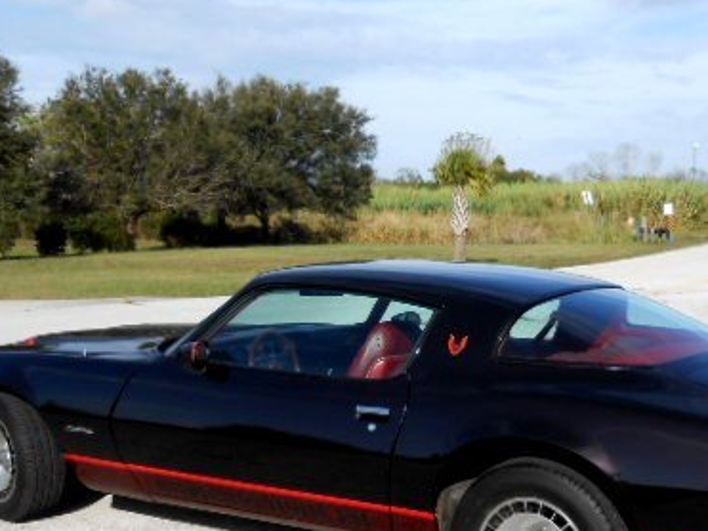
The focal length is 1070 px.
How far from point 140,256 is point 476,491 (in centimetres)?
3106

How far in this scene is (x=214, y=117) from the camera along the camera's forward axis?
47486mm

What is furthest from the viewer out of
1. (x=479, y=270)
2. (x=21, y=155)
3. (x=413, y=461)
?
(x=21, y=155)

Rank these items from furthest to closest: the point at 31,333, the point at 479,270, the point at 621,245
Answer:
the point at 621,245 → the point at 31,333 → the point at 479,270

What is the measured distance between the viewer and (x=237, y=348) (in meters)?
4.62

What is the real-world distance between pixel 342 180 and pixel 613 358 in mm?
46266

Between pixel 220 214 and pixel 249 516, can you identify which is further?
pixel 220 214

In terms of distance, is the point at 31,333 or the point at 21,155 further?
the point at 21,155

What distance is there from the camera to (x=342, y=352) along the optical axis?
4532 mm

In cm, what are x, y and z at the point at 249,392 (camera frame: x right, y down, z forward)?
(-43, 52, 440)

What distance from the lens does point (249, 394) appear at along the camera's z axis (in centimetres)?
440

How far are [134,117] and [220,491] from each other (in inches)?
1616

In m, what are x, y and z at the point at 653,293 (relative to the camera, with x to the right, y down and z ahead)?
(5.18, 0.48, 18.33)

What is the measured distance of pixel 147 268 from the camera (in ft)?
89.8

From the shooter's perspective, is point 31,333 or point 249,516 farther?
point 31,333

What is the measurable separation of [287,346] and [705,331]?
182cm

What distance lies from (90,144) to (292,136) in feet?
32.3

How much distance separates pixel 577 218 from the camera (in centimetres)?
4977

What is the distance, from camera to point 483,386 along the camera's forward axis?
12.7 ft

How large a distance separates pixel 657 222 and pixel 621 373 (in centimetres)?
4820

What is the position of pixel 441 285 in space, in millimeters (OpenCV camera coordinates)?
(354, 81, 4312)

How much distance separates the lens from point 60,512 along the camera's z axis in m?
5.28

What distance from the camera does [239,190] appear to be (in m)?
46.2
